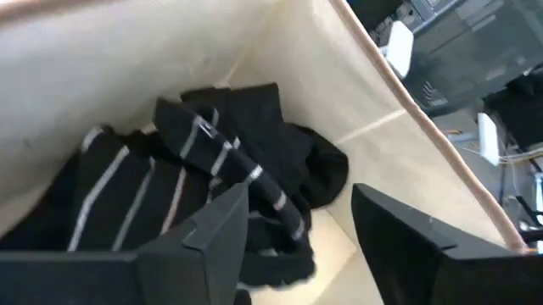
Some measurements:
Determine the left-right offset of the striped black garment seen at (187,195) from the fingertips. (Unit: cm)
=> That's 6.0 centimeters to the left.
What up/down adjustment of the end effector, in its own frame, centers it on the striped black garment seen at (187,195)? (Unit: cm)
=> Move 2.7 centimeters down.
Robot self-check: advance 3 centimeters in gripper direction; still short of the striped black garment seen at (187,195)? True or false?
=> true
